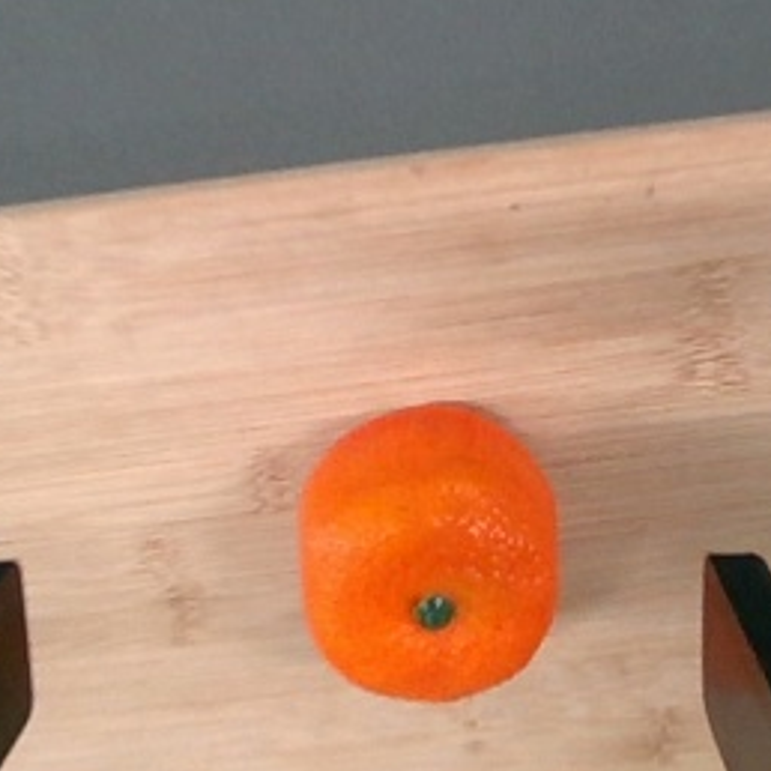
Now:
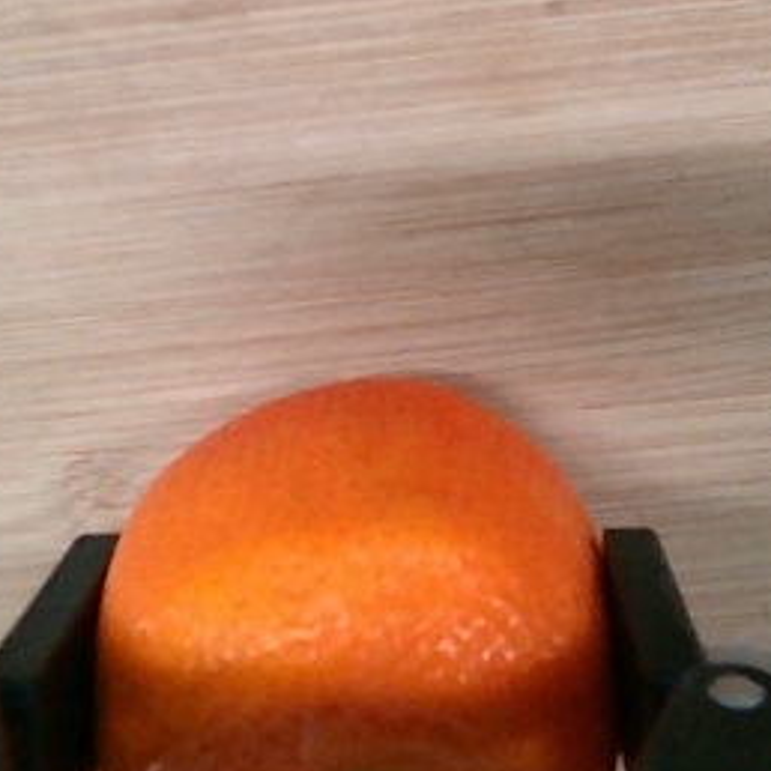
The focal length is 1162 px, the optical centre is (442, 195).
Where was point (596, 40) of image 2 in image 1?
[536, 223]
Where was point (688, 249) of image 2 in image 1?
[590, 331]
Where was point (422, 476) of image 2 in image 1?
[452, 452]
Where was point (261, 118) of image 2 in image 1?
[360, 267]
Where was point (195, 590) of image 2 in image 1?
[347, 507]
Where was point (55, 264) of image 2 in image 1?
[249, 347]
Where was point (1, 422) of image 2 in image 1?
[218, 433]
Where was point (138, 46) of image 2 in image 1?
[295, 232]
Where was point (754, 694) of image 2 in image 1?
on the gripper
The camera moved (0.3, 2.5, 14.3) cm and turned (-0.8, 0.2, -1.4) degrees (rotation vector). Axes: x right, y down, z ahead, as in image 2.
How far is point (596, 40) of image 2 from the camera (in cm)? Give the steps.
Match in image 1: (536, 223)
Lens distortion: small
Corrected for the turn = (536, 223) rotated by (0.8, -0.2, 1.4) degrees = (531, 209)
Parallax in y = 209 - 40 = 169 px
Pixels from centre = 209 - 195 = 14 px
Depth = (focal length · move down - pixels from centre · move ahead) / parallax = (1162 · 2.5 - 14 · 14.3) / 169 = (2905 - 200.2) / 169 = 2704.8 / 169 = 16.0 cm
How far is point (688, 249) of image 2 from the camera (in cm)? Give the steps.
Match in image 1: (590, 331)
Lens distortion: small
Corrected for the turn = (590, 331) rotated by (0.8, -0.2, 1.4) degrees = (582, 318)
Parallax in x = 582 - 688 = -106 px
Pixels from centre = 582 - 442 = 140 px
Depth = (focal length · move right - pixels from centre · move ahead) / parallax = (1162 · 0.3 - 140 · 14.3) / (-106) = (348.6 - 2002) / (-106) = -1653.4 / (-106) = 15.6 cm
